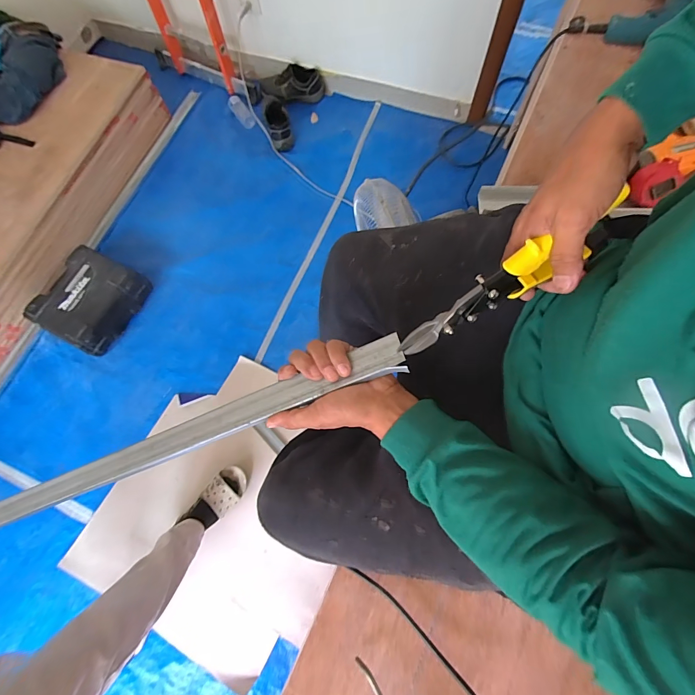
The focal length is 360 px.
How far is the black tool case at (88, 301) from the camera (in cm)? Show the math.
Edge pixels: (114, 260), (60, 339)
Real size ≈ 35.1 cm
Apparent size = √((114 - 60)² + (339 - 260)²) = 96 px
Depth = focal length × real size / apparent size = 360 × 35.1 / 96 = 131.6 cm
